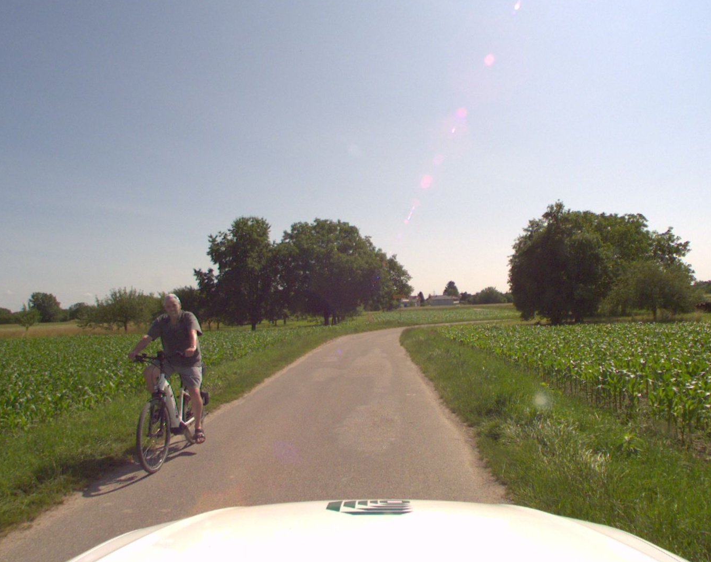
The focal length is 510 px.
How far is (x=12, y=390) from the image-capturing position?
12485mm

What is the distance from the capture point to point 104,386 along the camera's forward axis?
1102cm

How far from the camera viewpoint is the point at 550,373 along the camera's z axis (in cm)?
1060

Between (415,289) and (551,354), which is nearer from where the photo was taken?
(551,354)

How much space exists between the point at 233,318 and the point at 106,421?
5110 cm

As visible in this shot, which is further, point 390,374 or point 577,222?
point 577,222

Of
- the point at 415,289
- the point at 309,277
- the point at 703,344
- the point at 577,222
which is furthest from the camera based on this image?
the point at 415,289

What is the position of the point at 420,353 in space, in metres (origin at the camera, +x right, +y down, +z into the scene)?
(1.95, 2.20, 15.45)

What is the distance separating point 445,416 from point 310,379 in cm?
507

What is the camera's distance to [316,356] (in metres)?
17.5

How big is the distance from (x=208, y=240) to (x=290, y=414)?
187ft

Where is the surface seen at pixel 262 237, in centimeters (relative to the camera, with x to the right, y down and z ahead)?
(-1112, -505, 6135)

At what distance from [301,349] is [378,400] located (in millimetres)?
11682

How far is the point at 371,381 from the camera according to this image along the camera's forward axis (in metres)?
10.7

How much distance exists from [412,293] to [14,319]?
47.9m

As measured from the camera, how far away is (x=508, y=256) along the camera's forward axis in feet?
148

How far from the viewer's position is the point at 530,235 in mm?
45143

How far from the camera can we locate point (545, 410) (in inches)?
225

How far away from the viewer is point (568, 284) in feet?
132

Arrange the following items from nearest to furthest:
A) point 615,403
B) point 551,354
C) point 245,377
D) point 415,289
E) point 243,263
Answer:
1. point 615,403
2. point 245,377
3. point 551,354
4. point 243,263
5. point 415,289

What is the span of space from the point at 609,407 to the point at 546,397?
98 centimetres

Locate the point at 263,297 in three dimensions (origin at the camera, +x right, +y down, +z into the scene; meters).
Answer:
(-10.33, 1.93, 57.37)
